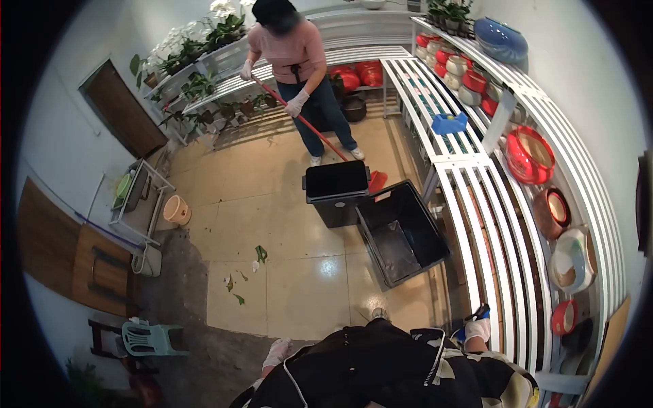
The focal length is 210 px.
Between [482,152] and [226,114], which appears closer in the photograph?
[482,152]

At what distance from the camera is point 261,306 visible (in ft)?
4.24

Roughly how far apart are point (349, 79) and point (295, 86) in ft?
2.51

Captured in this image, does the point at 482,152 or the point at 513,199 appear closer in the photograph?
the point at 513,199

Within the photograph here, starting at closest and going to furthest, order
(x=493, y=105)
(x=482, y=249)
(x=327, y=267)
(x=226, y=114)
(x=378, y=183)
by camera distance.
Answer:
(x=482, y=249), (x=493, y=105), (x=327, y=267), (x=378, y=183), (x=226, y=114)

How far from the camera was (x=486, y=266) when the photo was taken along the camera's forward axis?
1.966 ft

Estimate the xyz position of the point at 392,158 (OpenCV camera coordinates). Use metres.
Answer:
(0.491, -0.379, 1.680)

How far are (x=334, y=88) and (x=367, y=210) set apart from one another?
115.7 cm

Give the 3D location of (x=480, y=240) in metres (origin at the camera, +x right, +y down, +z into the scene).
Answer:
(0.564, 0.140, 0.649)

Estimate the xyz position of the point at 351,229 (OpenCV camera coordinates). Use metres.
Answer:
(0.127, 0.183, 1.474)

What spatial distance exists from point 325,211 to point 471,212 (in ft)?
2.66

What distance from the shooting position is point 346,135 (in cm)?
165.8

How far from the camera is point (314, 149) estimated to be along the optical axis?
1.68 meters

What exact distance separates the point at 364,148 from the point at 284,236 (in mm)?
1003

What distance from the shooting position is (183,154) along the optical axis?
225.4cm

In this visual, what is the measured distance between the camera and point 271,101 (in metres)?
1.86

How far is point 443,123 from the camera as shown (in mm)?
857

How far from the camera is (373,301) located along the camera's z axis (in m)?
1.22

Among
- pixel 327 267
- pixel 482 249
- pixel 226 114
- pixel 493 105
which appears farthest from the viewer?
pixel 226 114

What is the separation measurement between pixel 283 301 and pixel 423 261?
97.4 cm

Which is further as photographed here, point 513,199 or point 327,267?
point 327,267

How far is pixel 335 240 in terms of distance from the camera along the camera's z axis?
57.67 inches

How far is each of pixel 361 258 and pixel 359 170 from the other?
2.038ft
